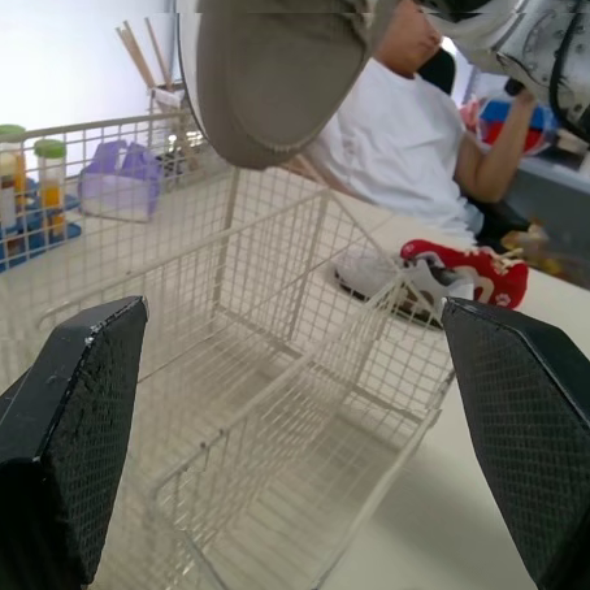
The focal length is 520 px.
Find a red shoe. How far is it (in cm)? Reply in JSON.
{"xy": [499, 278], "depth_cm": 62.6}
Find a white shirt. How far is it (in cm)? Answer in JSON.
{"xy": [390, 143], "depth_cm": 108.2}
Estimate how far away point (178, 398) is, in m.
0.419
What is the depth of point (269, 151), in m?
0.285
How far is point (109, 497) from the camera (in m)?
0.077
